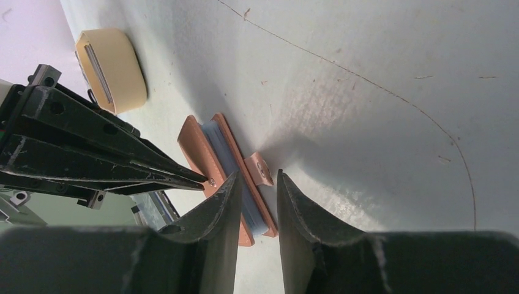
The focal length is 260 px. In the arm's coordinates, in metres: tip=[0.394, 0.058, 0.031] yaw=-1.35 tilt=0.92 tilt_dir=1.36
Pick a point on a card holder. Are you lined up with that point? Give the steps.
Card holder: pixel (195, 146)
Going straight down, the gripper lands at: (287, 162)
Error right in the picture: about -0.076 m
Error up in the picture: about -0.016 m, ignoring height (the point only appears above the landing spot because of the viewpoint)
Picture right, in the arm's axes = (cos(yaw), sin(yaw)) = (cos(-1.35), sin(-1.35)) = (0.219, -0.976)
Picture up, in the arm's axes = (-sin(yaw), cos(yaw)) = (0.976, 0.219)
Move = error right * picture right + error up * picture up = -0.076 * (0.219, -0.976) + (-0.016) * (0.976, 0.219) = (-0.032, 0.071) m
Target = tip + move = (0.394, 0.058) + (-0.032, 0.071) = (0.362, 0.129) m
Length of the move = sqrt((-0.032)^2 + 0.071^2) = 0.078 m
Lined up (within 0.02 m)? 0.078 >= 0.02, so no
